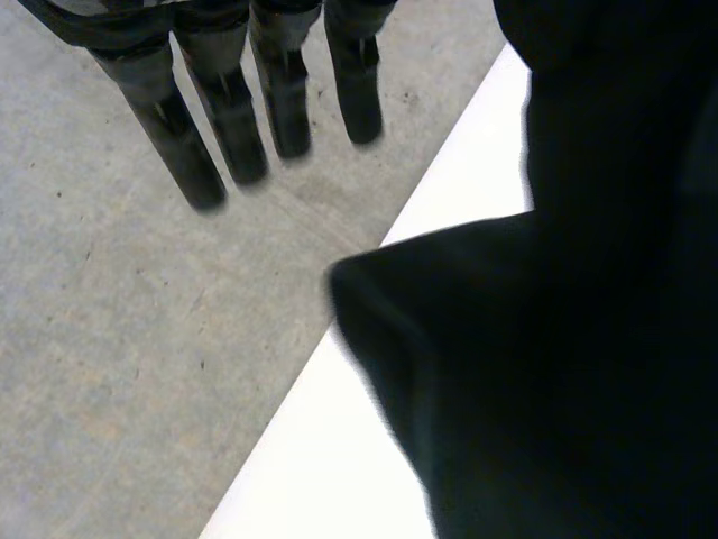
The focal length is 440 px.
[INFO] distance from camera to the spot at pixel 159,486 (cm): 46.8
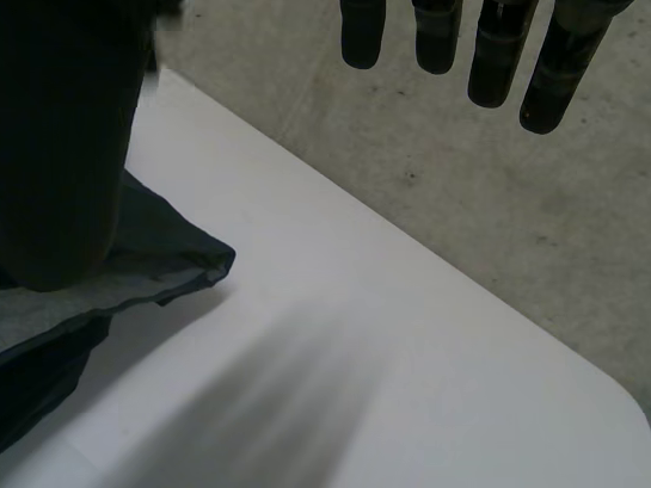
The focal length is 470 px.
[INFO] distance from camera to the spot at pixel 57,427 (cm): 25.2
